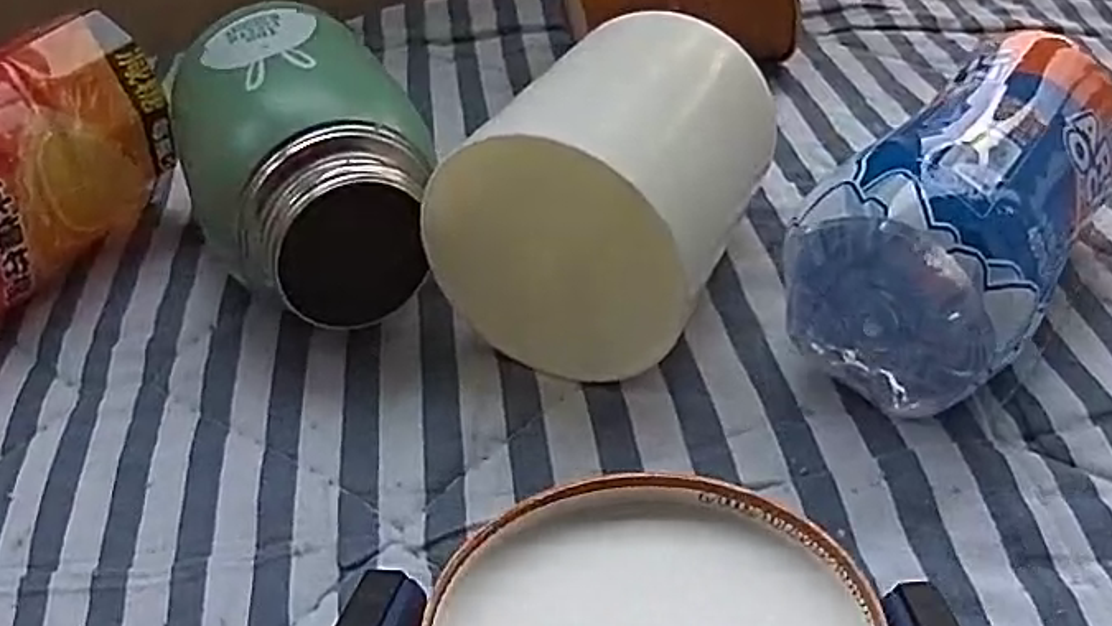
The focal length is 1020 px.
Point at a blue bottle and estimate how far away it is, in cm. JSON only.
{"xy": [925, 262], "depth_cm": 22.4}
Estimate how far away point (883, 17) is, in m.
0.458
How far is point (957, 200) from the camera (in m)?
0.225
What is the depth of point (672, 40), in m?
0.280
